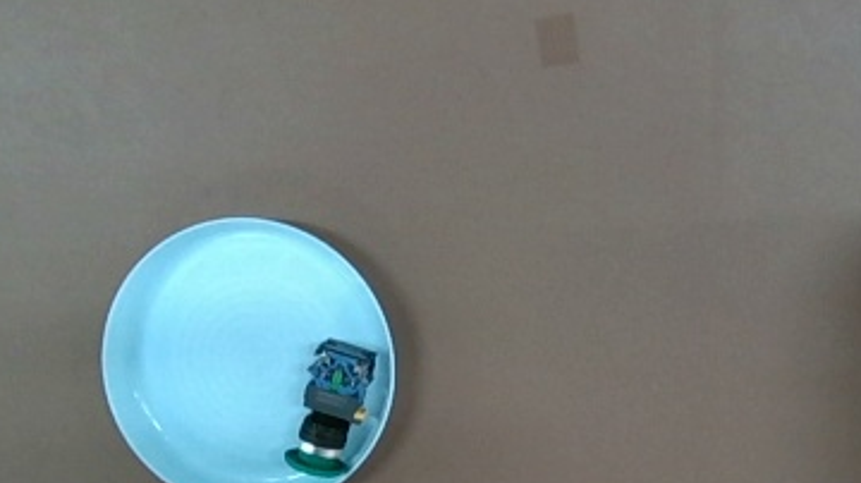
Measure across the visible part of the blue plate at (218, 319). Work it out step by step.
Actual size ≈ 18.3 cm
Edge pixels: (104, 364), (393, 364)
Size in the image = 393 - 104 = 289 px
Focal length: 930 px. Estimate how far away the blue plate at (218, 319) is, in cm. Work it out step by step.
Depth = focal length * actual size / size in the image = 930 * 18.3 / 289 = 58.9 cm
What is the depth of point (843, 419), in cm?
56.8
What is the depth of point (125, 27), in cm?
57.5
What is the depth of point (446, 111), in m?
0.566
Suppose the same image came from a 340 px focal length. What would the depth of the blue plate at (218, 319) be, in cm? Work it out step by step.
Depth = focal length * actual size / size in the image = 340 * 18.3 / 289 = 21.5 cm
